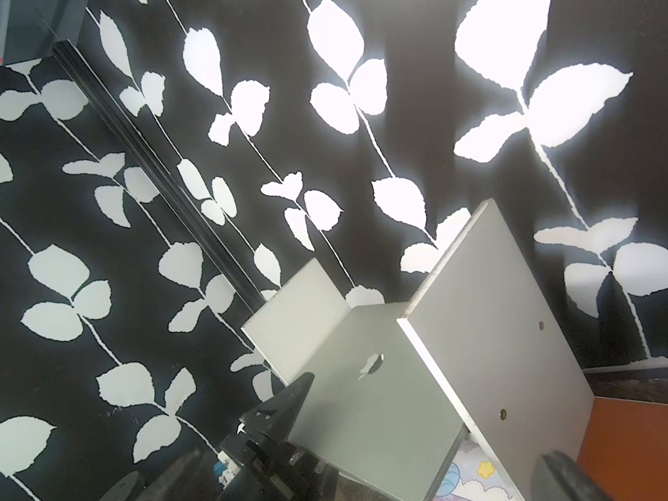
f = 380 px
Operator: Depth reading at the laptop lid located at (378, 420)? Reply in plain English.
Robot: Looks like 34.5 cm.
Operator: At what distance from the camera does pixel (217, 156) appear? Reply in plain English.
Robot: About 75.9 cm from the camera.
Operator: How far would I have to move to get from the laptop lid located at (378, 420) to pixel (225, 235) in a straight line? Reply in plain English.
Robot: They're about 64.0 cm apart.
Operator: From this vantage point, how far off is pixel (225, 235)? Reply in plain English.
Robot: I'd say 89.0 cm.
Operator: Give the range difference of pixel (333, 115) relative to pixel (568, 262). Reply in plain English.
Robot: Pixel (333, 115) sits 7.5 cm further back.
Operator: Estimate the distance between the camera and pixel (445, 259). Reply in plain English.
Robot: It's roughly 28.1 cm from the lens.
